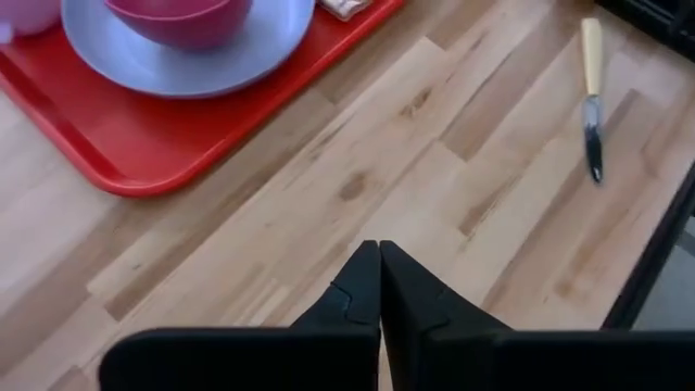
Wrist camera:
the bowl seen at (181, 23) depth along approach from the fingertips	0.227 metres.
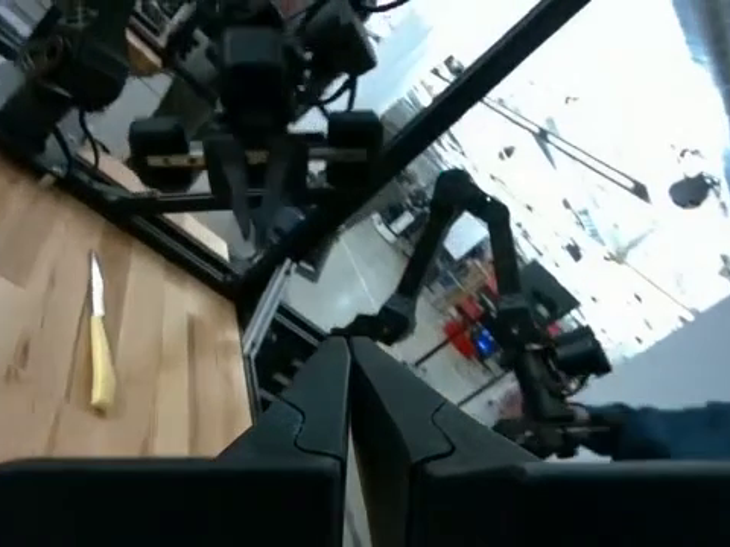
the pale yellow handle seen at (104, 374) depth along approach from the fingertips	0.283 metres.
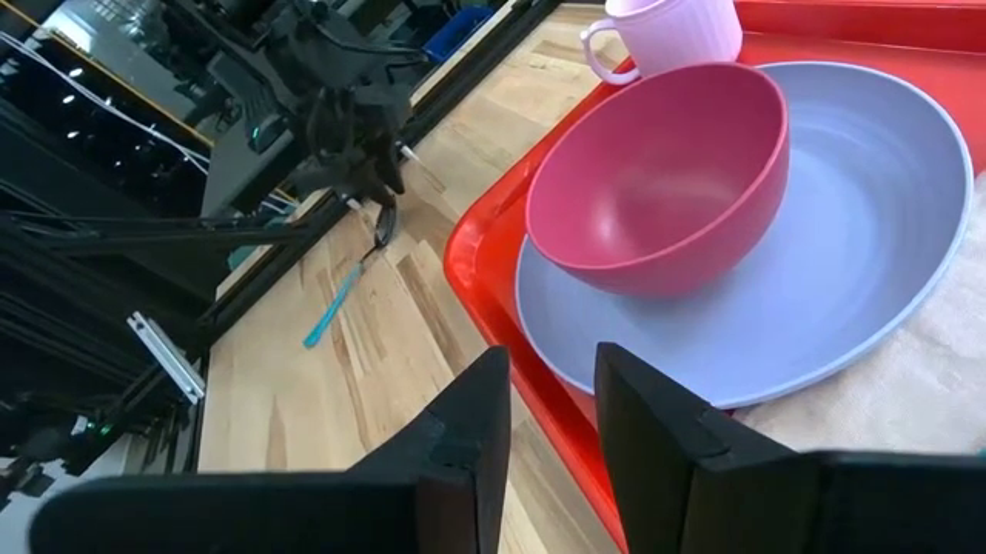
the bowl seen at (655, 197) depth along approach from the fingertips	0.238 metres.
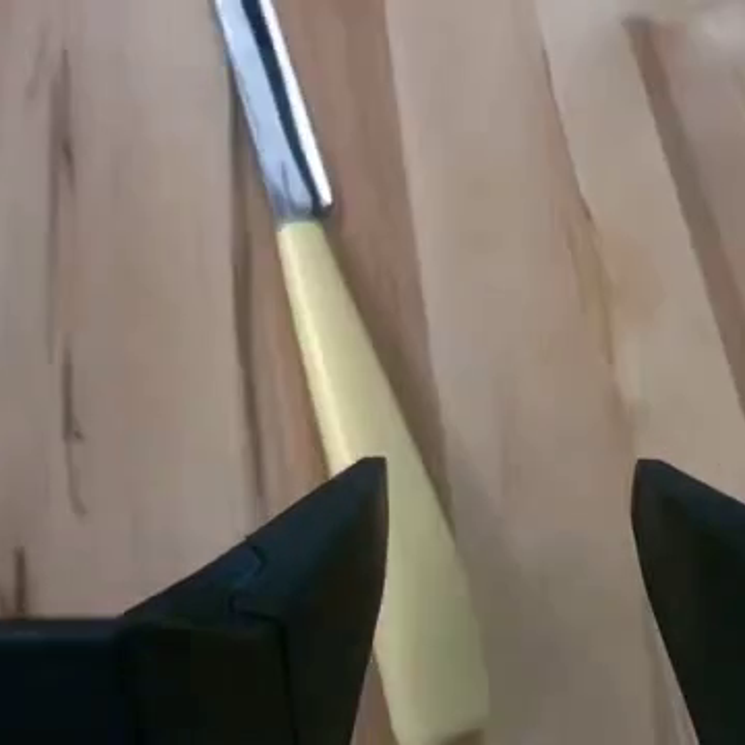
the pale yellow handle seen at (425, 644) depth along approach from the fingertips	0.008 metres.
